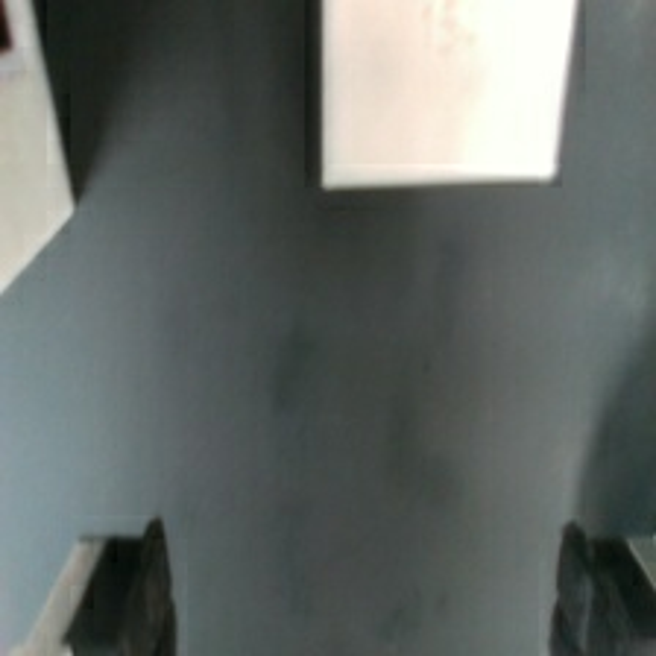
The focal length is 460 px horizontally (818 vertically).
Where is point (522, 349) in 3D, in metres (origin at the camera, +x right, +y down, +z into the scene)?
(0.049, 0.004, 0.119)

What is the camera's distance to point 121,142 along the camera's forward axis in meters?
0.104

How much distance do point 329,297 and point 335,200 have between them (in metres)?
0.014

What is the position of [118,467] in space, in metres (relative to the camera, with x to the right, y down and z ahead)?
(-0.057, 0.021, 0.123)

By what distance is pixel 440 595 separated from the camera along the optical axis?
136 mm

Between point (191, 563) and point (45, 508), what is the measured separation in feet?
0.129

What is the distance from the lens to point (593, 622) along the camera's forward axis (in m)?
0.074

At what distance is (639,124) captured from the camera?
10.7cm

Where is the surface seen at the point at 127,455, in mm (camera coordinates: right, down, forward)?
(-54, 20, 122)

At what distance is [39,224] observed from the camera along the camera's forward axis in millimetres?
97

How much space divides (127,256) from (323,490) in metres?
0.060

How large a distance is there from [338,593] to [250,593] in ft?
0.083

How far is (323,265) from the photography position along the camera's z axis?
0.367 feet

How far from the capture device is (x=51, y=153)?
0.329 ft

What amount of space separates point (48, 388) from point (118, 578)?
0.060 metres

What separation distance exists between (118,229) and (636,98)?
12.0 centimetres

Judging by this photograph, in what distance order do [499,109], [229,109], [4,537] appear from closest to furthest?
[499,109], [229,109], [4,537]

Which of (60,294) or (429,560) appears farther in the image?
(429,560)

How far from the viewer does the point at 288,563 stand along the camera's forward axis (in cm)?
13.1

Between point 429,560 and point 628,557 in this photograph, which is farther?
point 429,560

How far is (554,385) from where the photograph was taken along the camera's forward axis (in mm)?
121

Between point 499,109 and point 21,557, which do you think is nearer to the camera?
point 499,109

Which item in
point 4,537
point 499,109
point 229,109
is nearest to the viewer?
point 499,109
